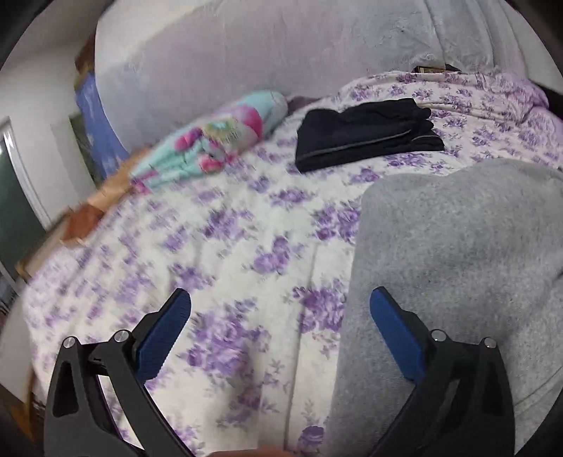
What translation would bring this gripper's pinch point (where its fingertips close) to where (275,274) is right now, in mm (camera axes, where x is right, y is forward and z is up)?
(-4, 53, -3)

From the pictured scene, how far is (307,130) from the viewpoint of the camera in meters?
0.386

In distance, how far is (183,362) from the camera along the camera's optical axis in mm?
137

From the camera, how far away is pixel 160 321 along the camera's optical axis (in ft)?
0.253

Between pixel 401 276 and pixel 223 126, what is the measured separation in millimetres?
445

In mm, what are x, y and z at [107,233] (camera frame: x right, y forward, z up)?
(-408, 395, -8)

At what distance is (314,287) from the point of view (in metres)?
0.161

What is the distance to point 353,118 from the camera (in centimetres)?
39.0

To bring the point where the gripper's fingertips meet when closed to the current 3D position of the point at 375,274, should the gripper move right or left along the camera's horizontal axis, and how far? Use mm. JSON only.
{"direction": "right", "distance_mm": 54}

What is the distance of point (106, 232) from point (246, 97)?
579 millimetres

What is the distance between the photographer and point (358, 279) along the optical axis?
11.7cm

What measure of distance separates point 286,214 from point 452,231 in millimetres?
185

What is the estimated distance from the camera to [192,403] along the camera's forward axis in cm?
10.6

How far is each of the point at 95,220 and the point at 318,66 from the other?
886 millimetres

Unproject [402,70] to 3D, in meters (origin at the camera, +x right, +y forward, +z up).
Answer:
(0.382, 0.449, 0.499)

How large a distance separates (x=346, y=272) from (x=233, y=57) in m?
0.824

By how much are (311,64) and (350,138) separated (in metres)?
0.478

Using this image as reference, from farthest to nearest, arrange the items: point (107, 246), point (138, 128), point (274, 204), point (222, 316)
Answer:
point (138, 128) → point (107, 246) → point (274, 204) → point (222, 316)

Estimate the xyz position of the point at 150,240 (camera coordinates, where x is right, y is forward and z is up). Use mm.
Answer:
(-196, 287, -16)

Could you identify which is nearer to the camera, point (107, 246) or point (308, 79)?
point (107, 246)

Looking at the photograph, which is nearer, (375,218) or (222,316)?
(375,218)

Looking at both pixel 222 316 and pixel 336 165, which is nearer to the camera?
pixel 222 316

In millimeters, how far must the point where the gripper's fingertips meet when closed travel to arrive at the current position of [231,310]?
63

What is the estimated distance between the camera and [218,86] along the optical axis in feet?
2.237

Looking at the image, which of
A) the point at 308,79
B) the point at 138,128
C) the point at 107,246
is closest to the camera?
the point at 107,246

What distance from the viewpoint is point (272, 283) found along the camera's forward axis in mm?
177

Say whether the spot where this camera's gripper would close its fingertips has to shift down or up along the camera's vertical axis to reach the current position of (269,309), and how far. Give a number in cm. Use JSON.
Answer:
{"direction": "down", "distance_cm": 2.6}
